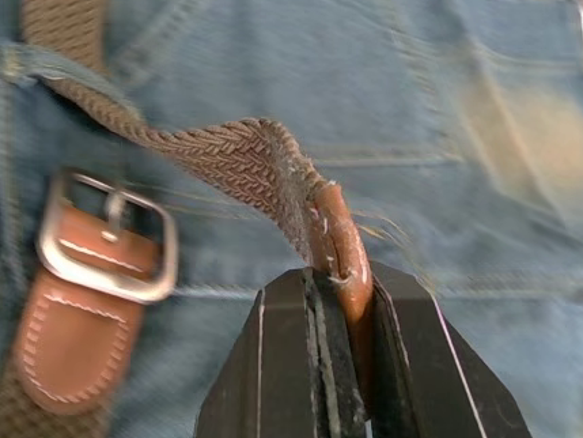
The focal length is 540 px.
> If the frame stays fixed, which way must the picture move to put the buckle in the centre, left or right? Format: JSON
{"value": "right"}
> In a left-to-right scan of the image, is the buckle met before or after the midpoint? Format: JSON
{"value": "before"}
